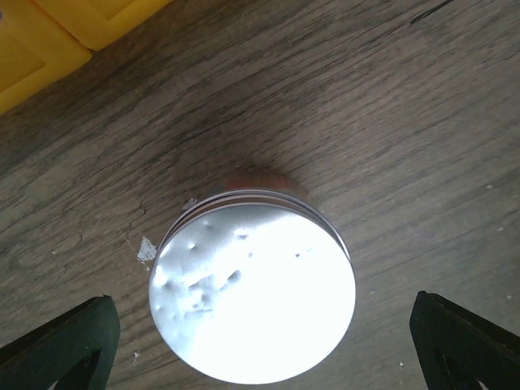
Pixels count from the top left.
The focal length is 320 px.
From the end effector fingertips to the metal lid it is 29 mm.
